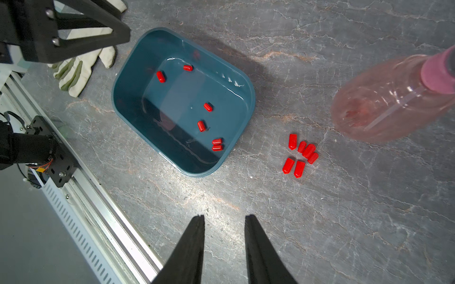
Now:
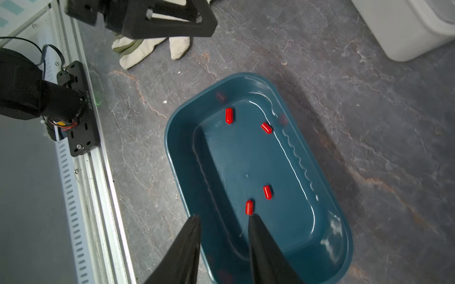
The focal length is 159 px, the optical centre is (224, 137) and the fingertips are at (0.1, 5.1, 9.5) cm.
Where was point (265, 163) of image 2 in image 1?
[199, 91]
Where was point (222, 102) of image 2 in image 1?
[152, 71]
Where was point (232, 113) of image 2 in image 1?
[162, 75]
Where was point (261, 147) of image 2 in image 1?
[191, 83]
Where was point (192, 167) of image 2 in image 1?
[152, 128]
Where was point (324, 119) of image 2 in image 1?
[221, 39]
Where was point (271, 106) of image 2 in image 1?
[184, 52]
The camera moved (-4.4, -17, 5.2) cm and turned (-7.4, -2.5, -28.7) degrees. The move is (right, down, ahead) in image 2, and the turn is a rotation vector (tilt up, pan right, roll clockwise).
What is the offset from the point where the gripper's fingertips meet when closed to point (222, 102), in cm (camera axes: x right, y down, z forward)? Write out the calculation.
In image 1: (152, 71)
Lens distortion: small
Without the rotation = (152, 71) rotated by (7.4, 2.5, 28.7) degrees = (203, 20)
Shift in y = 20 − 102 = -82 px
Pixels from centre = 20 − 137 = -117 px
Depth = (focal length × move down − pixels from centre × move ahead) ÷ shift = (159 × (-17) − (-117) × 5.2) ÷ (-82) = (-2703 − (-608.4)) ÷ (-82) = -2094.6 ÷ (-82) = 25.5 cm
Right of the camera ≈ -0.2 cm
Down from the camera ≈ -5.3 cm
From the fingertips = (right, down, depth) − fingertips = (-0.2, -5.3, 25.5) − (0.1, 5.1, 9.5) = (-0.3, -10.4, 16.0) cm
Between the fingers? no
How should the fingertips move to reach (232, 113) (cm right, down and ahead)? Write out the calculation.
In image 1: (162, 75)
Lens distortion: small
Without the rotation = (162, 75) rotated by (7.4, 2.5, 28.7) degrees = (210, 29)
Shift in y = 29 − 113 = -84 px
Pixels from centre = 29 − 137 = -108 px
Depth = (focal length × move down − pixels from centre × move ahead) ÷ shift = (159 × (-17) − (-108) × 5.2) ÷ (-84) = (-2703 − (-561.6)) ÷ (-84) = -2141.4 ÷ (-84) = 25.5 cm
Right of the camera ≈ 1.3 cm
Down from the camera ≈ -3.5 cm
From the fingertips = (right, down, depth) − fingertips = (1.3, -3.5, 25.5) − (0.1, 5.1, 9.5) = (1.2, -8.6, 16.0) cm
Between the fingers? no
